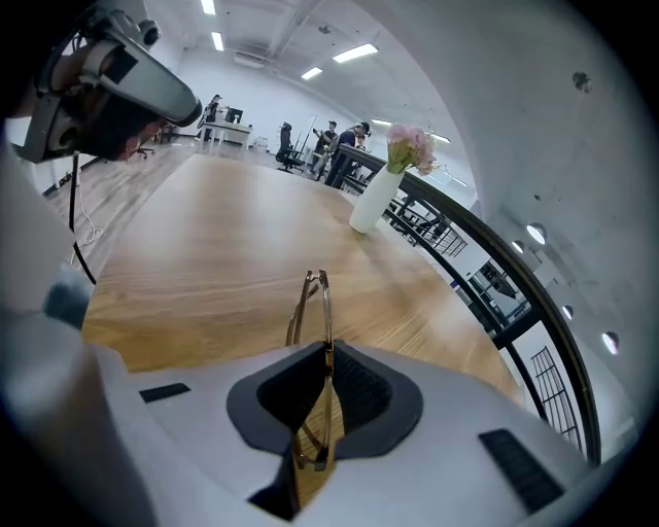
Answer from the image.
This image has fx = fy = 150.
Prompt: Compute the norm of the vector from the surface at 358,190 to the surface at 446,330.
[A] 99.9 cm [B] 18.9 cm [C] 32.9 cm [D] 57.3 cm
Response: [A] 99.9 cm

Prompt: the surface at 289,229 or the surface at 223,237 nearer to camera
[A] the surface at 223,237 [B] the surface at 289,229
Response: [A] the surface at 223,237

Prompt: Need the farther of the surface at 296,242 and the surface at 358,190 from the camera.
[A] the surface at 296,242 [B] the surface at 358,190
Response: [B] the surface at 358,190

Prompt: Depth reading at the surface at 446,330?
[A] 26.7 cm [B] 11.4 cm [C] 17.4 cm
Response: [A] 26.7 cm

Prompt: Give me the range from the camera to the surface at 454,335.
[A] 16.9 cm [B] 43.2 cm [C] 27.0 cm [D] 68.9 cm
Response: [C] 27.0 cm

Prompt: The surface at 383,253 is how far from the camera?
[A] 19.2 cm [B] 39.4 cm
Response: [B] 39.4 cm

